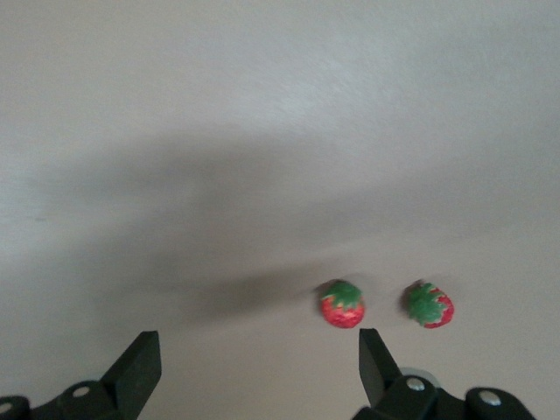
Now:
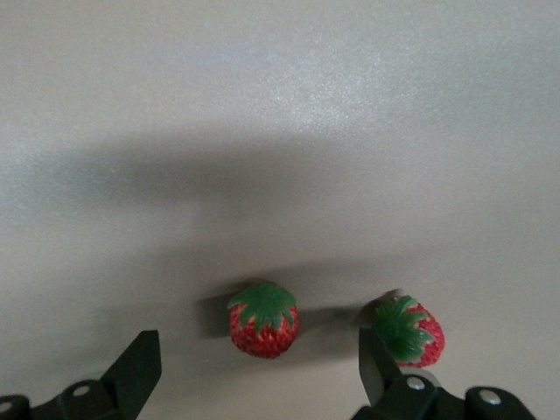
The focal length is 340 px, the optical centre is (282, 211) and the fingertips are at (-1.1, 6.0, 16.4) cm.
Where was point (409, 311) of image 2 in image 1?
[432, 292]
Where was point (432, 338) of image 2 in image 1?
[447, 306]
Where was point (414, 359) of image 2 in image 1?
[436, 320]
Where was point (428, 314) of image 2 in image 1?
[443, 293]
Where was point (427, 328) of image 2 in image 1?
[444, 301]
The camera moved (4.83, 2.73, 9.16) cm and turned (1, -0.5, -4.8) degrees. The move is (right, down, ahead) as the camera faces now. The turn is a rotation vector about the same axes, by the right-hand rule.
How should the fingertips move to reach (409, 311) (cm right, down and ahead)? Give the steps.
Match in image 1: (432, 292)
Lens distortion: small
With the camera's turn undone = (432, 292) rotated by (-1, 0.5, 4.8) degrees = (429, 311)
Disparity in x = 429 - 409 = 20 px
Pixels from centre = 429 - 282 = 147 px
Depth = (focal length * move right - pixels from centre * move ahead) / disparity = (340 * 4.83 - 147 * 9.16) / 20 = (1642.2 - 1346.52) / 20 = 295.68 / 20 = 14.8 cm
Right of the camera = (x - centre x) * depth / focal length = (409 - 282) * 14.8 / 340 = 5.5 cm
Down from the camera = (y - centre y) * depth / focal length = (311 - 211) * 14.8 / 340 = 4.4 cm
From the fingertips = (right, down, depth) - fingertips = (5.5, 4.4, 14.8) - (-1.1, 6.0, 16.4) = (6.6, -1.6, -1.6) cm
Between the fingers? no
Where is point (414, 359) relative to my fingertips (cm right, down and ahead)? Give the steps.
Match in image 1: (436, 320)
Lens distortion: small, but the parallax is too slight for a reliable depth
Estimated depth ~ 14.5 cm
Right of the camera = (x - centre x) * depth / focal length = (414 - 282) * 14.5 / 340 = 5.6 cm
Down from the camera = (y - centre y) * depth / focal length = (359 - 211) * 14.5 / 340 = 6.3 cm
From the fingertips = (right, down, depth) - fingertips = (5.6, 6.3, 14.5) - (-1.1, 6.0, 16.4) = (6.7, 0.3, -1.9) cm
Between the fingers? no
